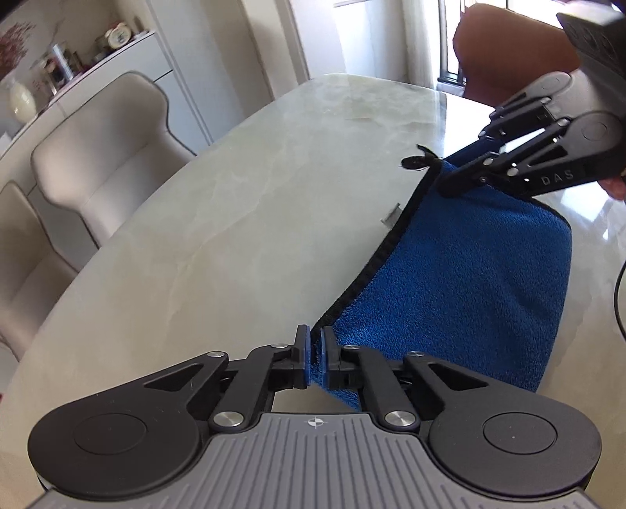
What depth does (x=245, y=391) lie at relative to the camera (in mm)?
71

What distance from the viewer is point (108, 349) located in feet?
0.711

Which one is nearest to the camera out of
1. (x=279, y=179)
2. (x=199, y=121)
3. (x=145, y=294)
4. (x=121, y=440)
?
(x=121, y=440)

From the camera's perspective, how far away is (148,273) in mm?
258

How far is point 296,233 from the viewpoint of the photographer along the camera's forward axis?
0.245 m

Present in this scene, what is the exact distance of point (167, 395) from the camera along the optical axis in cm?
6.4

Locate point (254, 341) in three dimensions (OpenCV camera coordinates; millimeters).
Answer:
(-42, 53, 198)

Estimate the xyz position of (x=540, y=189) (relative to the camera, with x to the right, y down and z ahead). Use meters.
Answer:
(0.132, -0.044, 0.129)

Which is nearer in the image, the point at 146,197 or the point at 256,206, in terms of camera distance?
the point at 256,206

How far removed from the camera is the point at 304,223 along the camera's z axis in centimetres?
25.0

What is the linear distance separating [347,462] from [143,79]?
94.9 cm

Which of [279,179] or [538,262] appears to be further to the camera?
[279,179]

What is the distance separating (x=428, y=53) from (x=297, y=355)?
224.2 cm

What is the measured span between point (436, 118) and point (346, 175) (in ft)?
0.509

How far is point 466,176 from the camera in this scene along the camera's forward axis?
0.173m

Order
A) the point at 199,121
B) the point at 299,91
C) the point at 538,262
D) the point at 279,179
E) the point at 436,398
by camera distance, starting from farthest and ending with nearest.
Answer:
1. the point at 199,121
2. the point at 299,91
3. the point at 279,179
4. the point at 538,262
5. the point at 436,398

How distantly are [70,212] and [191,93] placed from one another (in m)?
0.627

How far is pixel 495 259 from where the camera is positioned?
166mm

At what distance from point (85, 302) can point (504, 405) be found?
14.53 inches

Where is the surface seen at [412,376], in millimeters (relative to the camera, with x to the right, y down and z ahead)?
(31, 35, 83)

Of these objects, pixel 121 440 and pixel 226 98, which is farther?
pixel 226 98

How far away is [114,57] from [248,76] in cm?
59.8

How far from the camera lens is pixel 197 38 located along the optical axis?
0.782m
